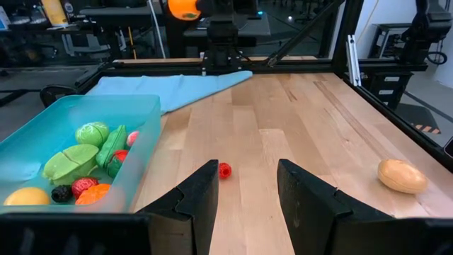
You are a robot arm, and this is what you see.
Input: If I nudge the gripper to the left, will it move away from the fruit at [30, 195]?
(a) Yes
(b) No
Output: b
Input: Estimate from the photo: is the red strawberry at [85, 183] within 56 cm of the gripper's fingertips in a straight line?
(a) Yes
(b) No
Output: a
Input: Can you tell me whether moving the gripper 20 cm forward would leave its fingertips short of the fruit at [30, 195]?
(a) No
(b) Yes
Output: a
